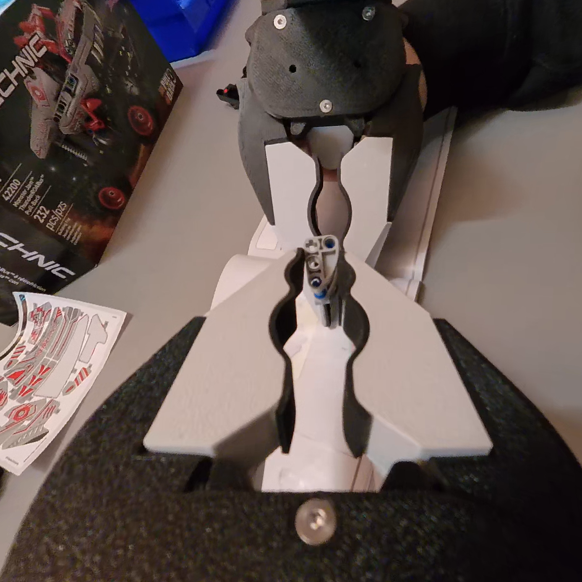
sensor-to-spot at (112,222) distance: 333 mm.
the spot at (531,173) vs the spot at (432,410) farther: The spot at (531,173).
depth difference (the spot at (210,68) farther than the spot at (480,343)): 255 mm.
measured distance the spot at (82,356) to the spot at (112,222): 130 mm.
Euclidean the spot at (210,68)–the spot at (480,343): 445 mm.
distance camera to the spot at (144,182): 356 mm.
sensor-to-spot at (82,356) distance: 272 mm.
